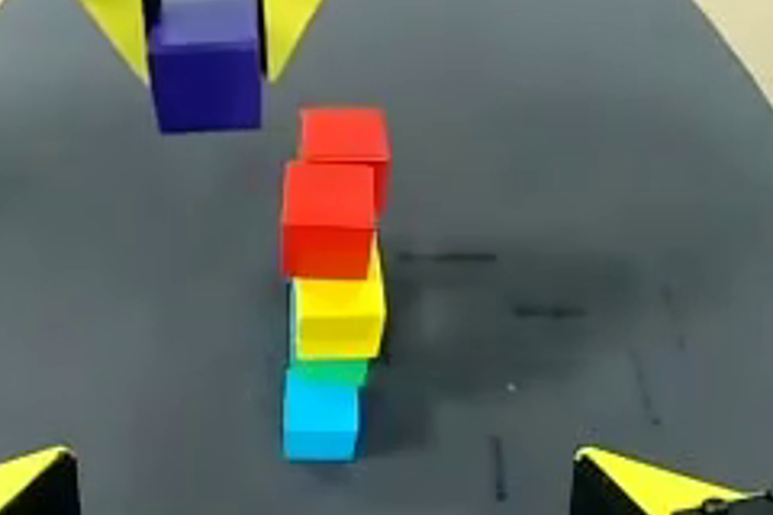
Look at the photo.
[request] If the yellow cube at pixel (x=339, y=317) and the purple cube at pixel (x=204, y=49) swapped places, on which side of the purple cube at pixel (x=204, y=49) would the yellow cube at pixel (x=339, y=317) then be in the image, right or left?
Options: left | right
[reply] left
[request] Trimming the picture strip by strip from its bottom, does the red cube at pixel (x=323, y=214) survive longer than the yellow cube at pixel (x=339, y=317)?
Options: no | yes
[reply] yes
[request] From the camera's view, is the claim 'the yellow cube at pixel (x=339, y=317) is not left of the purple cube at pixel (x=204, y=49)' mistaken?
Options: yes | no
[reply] no
